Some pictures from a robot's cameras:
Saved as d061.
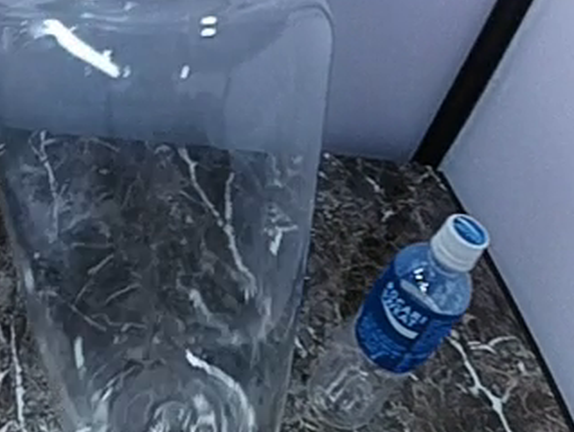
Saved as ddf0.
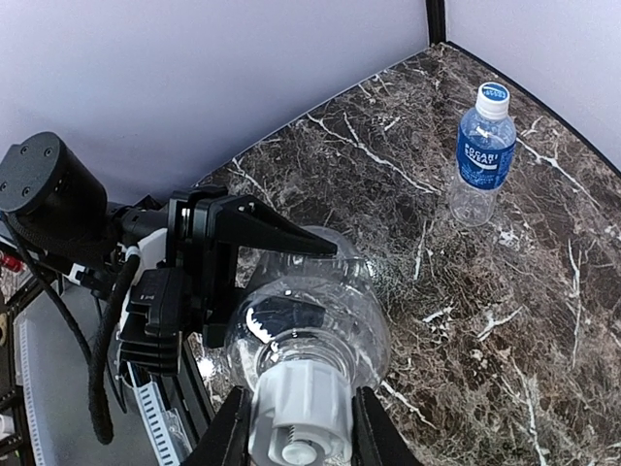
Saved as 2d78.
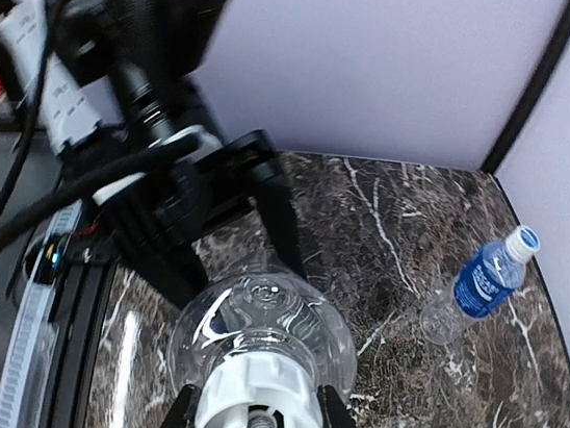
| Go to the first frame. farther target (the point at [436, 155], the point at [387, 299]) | The point at [436, 155] |
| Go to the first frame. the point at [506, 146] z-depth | 739 mm |
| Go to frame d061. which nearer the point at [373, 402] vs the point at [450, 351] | The point at [373, 402] |
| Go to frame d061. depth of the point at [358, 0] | 676 mm |
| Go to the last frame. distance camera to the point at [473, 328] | 457 mm |
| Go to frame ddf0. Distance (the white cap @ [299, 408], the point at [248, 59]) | 561 mm |
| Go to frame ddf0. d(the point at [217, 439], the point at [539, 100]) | 679 mm |
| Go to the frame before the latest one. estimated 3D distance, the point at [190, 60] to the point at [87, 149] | 236 mm |
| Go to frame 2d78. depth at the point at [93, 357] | 357 mm |
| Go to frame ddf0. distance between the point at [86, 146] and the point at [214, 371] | 431 mm |
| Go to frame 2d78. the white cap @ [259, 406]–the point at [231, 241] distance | 426 mm |
